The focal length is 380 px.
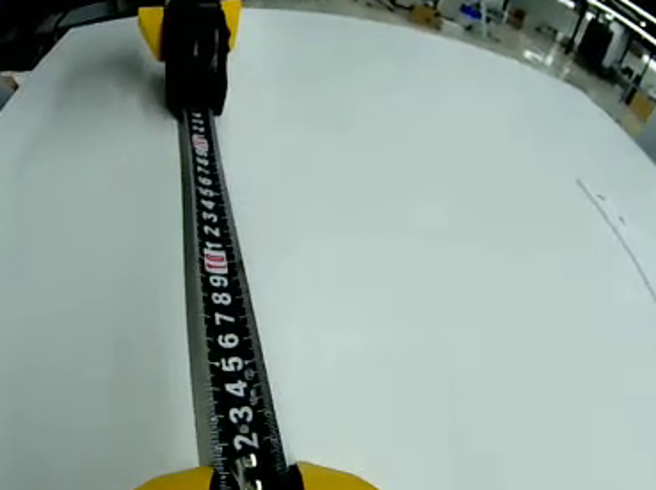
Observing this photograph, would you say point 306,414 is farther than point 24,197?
No

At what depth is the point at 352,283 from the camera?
17.7 cm

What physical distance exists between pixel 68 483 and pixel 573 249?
0.33 meters

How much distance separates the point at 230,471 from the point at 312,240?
0.384ft

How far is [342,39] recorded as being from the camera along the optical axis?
0.47m

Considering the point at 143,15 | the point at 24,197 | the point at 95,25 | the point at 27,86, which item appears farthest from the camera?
the point at 95,25

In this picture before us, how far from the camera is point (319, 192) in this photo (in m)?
0.22

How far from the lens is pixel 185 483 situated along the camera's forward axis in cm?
7.7

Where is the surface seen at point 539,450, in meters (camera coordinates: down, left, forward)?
(0.092, -0.107, 0.140)

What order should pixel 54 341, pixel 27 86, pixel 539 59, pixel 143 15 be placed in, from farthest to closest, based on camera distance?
pixel 539 59, pixel 27 86, pixel 143 15, pixel 54 341

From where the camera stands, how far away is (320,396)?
139 mm

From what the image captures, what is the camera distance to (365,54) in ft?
1.43

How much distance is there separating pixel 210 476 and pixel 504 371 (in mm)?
142

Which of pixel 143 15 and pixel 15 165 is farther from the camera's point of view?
pixel 143 15

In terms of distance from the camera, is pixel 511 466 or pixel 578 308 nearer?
pixel 511 466

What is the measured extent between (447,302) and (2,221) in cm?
25.0

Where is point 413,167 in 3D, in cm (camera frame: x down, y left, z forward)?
(-5.4, -6.1, 25.8)

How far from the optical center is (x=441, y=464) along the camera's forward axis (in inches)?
5.11

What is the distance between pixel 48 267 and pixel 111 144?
0.366 feet

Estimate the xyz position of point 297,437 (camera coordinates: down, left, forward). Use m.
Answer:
(0.071, 0.009, 0.126)

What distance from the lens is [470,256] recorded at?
0.676 feet

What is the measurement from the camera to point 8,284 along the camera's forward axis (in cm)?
13.3

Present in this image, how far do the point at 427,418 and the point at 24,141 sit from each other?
32.4cm
